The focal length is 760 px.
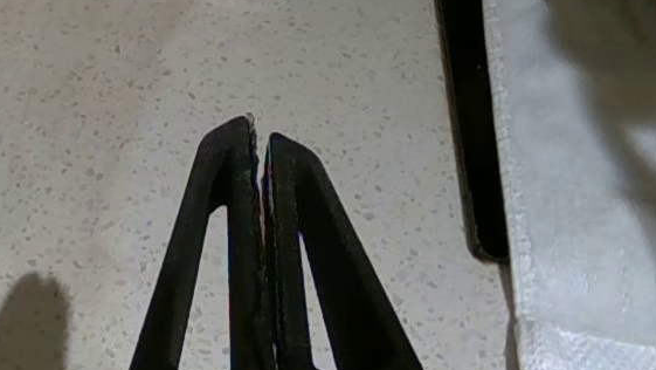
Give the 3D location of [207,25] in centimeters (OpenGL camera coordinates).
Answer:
(-6.4, 8.4, -39.4)

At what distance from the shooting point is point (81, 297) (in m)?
0.295

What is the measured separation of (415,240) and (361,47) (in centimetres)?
11.5

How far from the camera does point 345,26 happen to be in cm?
41.5

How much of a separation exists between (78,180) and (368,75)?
159mm

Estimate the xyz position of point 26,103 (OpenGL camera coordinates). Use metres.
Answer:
(-0.142, 0.038, -0.340)

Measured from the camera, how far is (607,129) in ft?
1.305

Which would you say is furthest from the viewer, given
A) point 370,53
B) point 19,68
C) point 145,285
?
point 370,53

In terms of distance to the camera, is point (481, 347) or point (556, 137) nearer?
point (481, 347)

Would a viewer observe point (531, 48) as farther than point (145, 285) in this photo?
Yes

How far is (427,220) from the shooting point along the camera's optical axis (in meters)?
0.357

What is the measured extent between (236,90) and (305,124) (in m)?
0.038

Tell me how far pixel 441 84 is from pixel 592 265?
114mm

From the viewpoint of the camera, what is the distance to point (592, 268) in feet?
1.161

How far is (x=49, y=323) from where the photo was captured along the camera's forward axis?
0.937ft

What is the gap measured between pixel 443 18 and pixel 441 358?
196mm

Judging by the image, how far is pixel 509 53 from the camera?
0.416 m

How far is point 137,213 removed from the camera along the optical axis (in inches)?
12.69

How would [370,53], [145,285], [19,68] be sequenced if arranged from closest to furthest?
[145,285] → [19,68] → [370,53]

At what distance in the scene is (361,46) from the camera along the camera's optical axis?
0.409 meters

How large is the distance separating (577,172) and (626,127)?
0.136 ft

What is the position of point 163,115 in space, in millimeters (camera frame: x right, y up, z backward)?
(-79, 33, -355)
